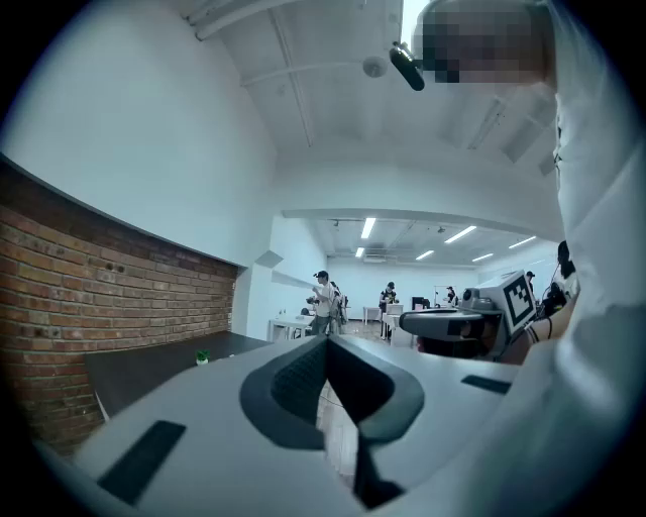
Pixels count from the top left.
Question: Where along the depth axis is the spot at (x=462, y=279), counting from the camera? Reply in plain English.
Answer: The distance between the camera and the spot at (x=462, y=279) comes out to 15.0 ft.

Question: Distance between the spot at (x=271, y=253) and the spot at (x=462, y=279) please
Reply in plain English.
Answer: The distance separating the spot at (x=271, y=253) and the spot at (x=462, y=279) is roughly 21.7 ft.

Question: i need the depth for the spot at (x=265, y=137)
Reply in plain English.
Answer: In camera coordinates, the spot at (x=265, y=137) has a depth of 5.0 ft.

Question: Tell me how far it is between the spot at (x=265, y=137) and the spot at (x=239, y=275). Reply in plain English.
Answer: The segment joining the spot at (x=265, y=137) and the spot at (x=239, y=275) has a length of 5.5 ft.

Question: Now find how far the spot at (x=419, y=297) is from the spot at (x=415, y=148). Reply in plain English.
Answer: The estimated distance from the spot at (x=419, y=297) to the spot at (x=415, y=148) is 14.7 ft.

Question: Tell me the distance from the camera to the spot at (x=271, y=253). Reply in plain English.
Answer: The distance between the camera and the spot at (x=271, y=253) comes out to 5.2 ft.

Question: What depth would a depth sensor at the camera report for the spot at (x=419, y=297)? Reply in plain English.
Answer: The depth of the spot at (x=419, y=297) is 14.9 ft.

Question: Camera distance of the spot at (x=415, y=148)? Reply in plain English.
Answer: Along the camera's viewing axis, the spot at (x=415, y=148) is 5.4 ft out.

